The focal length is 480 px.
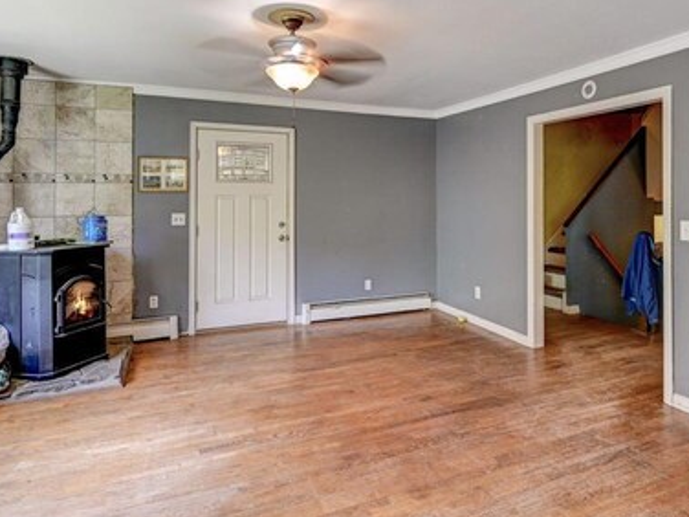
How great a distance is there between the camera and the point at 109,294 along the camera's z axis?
464cm

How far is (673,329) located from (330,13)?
2.86 meters

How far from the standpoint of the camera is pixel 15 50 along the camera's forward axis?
11.5ft

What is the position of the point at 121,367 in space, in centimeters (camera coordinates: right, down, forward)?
(-163, 78, 389)

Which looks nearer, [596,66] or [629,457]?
[629,457]

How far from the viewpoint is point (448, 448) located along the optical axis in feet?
8.61

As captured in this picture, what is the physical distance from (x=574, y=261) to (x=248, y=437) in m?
4.13

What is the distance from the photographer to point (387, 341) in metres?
4.52

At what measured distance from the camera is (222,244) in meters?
4.95

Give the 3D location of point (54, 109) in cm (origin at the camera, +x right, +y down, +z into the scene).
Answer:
(-249, -133, 435)

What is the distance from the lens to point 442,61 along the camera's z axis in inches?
134

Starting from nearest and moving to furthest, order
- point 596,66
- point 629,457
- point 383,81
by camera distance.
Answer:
point 629,457
point 596,66
point 383,81

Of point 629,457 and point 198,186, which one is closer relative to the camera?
point 629,457

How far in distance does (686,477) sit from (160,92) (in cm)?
484

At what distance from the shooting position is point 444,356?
4.06 m

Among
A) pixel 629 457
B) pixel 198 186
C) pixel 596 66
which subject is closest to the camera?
pixel 629 457

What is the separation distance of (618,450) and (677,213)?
1490mm

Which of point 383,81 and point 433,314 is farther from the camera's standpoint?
point 433,314

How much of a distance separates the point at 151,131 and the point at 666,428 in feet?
15.3

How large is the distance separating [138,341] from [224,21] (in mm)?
3154

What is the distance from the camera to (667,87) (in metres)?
2.79

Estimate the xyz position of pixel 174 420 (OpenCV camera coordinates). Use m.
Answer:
(-0.98, 0.94, 3.11)

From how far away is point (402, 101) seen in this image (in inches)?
194
